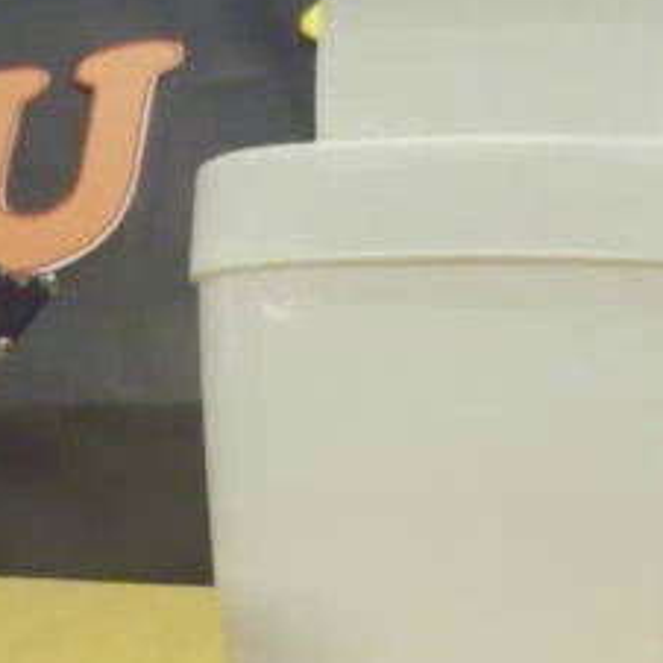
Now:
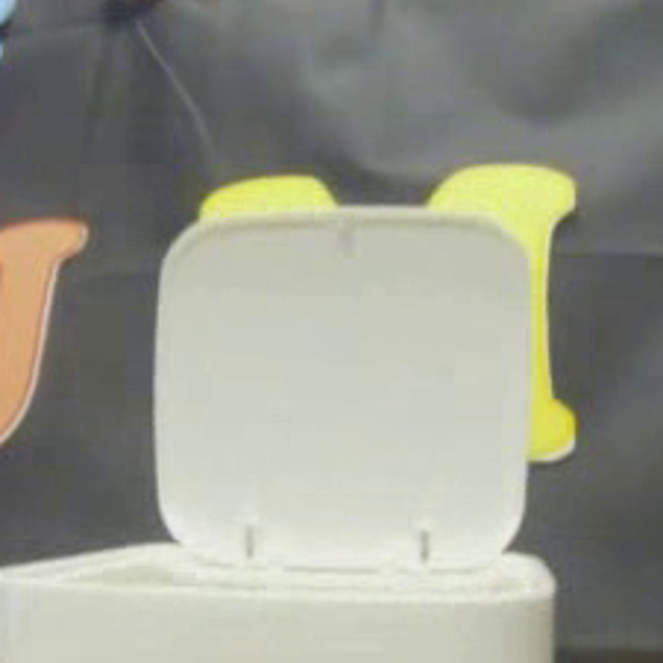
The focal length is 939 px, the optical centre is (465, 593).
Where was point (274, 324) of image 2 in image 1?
[435, 37]
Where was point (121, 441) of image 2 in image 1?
hidden
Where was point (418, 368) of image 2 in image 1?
[575, 73]
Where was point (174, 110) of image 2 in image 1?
out of view
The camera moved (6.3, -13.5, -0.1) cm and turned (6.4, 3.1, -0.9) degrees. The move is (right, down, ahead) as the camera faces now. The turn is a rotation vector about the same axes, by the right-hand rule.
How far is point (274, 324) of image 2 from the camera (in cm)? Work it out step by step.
Same point in image 1: (435, 37)
Lens distortion: too large to triangulate
Estimated depth: about 46.0 cm
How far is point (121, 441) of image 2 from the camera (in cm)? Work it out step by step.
Same point in image 1: hidden, so can't triangulate
Estimated depth: about 83.2 cm
